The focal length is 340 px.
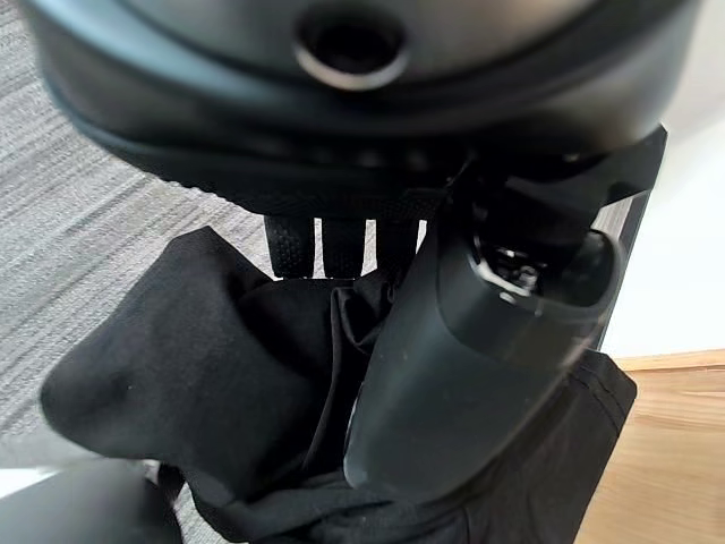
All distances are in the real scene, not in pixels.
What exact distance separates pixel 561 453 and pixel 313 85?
0.132 meters

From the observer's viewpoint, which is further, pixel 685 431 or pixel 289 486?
pixel 685 431

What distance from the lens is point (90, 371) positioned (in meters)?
0.102

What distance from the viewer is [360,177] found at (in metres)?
0.063

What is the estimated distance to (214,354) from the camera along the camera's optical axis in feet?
0.331

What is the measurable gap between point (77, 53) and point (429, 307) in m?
0.064

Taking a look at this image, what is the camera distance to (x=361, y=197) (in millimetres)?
75

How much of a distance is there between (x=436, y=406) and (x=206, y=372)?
0.068m

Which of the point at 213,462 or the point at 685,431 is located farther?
the point at 685,431

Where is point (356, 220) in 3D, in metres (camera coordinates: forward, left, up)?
(0.107, 0.007, 0.020)

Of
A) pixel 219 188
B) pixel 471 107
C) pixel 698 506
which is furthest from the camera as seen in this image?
pixel 698 506

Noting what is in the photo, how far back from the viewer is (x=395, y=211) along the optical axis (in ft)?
0.294

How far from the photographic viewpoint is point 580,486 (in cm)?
12.6

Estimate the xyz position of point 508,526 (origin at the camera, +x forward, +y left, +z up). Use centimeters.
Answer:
(9.7, -3.6, -6.8)

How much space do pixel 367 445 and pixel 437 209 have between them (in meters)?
0.059

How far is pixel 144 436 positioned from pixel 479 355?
0.294ft

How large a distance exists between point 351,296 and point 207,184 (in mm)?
53

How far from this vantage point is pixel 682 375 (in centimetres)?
40.5

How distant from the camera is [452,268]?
61 millimetres

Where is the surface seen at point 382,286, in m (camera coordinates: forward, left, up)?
(0.110, -0.001, 0.000)

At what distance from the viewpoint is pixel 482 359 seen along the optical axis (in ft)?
0.202

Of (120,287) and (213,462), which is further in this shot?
(120,287)

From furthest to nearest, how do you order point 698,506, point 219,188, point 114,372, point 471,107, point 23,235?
point 23,235 → point 698,506 → point 114,372 → point 219,188 → point 471,107
